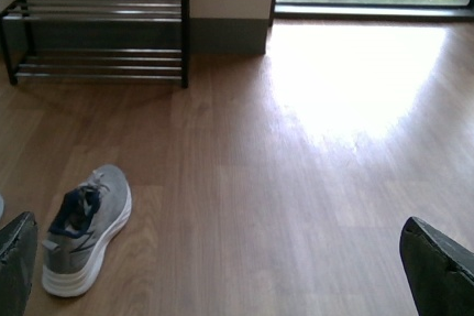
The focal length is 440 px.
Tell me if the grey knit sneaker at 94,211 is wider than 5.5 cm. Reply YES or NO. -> YES
